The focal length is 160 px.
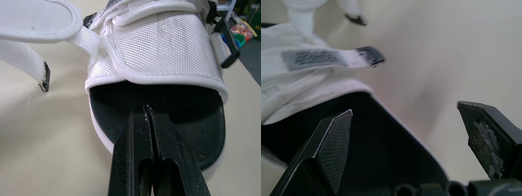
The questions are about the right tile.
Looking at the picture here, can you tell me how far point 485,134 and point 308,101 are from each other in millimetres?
110

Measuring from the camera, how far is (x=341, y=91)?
0.400ft

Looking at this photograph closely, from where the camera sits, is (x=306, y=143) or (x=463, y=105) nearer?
(x=306, y=143)

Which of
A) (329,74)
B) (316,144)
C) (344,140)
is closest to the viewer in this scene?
(316,144)

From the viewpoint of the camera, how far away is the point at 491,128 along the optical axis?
0.068 meters

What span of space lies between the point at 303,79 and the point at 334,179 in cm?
7.3

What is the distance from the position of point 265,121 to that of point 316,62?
50 millimetres

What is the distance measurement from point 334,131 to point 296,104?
0.164 ft

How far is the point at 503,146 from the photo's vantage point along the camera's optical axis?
0.063 m

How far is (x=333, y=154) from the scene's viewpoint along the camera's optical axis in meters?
0.073

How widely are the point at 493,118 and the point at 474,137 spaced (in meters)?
0.019

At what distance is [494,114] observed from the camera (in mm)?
73

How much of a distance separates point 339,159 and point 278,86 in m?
0.064

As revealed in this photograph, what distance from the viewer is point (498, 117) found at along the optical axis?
2.79 inches

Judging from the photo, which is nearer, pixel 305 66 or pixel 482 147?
pixel 482 147

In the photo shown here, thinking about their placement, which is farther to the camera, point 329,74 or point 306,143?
point 329,74

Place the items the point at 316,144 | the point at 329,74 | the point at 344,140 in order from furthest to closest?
the point at 329,74, the point at 344,140, the point at 316,144

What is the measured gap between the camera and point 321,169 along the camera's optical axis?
2.47 inches

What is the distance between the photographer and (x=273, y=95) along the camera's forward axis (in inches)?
3.83

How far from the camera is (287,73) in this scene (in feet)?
0.345

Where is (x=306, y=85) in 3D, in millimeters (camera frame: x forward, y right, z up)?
(110, -59, 11)

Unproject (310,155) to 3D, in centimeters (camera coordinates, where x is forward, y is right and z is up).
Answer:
(5.9, -3.1, -2.1)

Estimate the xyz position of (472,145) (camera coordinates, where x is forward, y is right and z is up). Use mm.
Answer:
(87, 44, -25)
